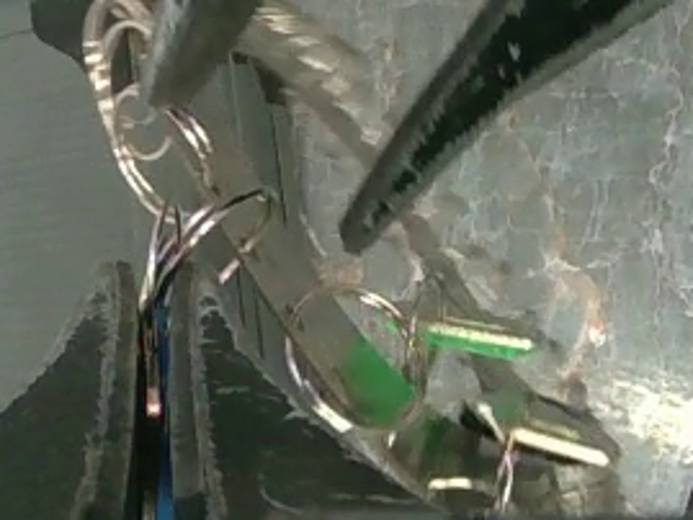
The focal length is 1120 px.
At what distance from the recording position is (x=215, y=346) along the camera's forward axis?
0.112 m

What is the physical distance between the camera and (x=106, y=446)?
87 millimetres

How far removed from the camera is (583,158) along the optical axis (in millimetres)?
406

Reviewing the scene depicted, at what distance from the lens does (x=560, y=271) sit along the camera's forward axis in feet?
1.358

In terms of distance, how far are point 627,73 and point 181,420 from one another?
1.094ft

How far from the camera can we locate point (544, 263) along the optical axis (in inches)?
16.35

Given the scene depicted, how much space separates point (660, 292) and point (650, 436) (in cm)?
5.0

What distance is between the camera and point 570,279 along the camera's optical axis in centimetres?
41.3

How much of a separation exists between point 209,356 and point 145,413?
1.3 cm

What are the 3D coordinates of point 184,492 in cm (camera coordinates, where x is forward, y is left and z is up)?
(7.8, 1.2, -1.6)

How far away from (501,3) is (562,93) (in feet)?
0.976

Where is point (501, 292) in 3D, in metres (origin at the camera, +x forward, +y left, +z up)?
(0.422, -0.054, -0.011)

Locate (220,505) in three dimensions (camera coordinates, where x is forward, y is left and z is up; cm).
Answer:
(7.5, 0.9, -1.6)

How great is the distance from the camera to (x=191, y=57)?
0.458 ft

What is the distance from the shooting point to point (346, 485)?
81mm

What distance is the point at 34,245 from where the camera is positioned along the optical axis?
0.372 metres
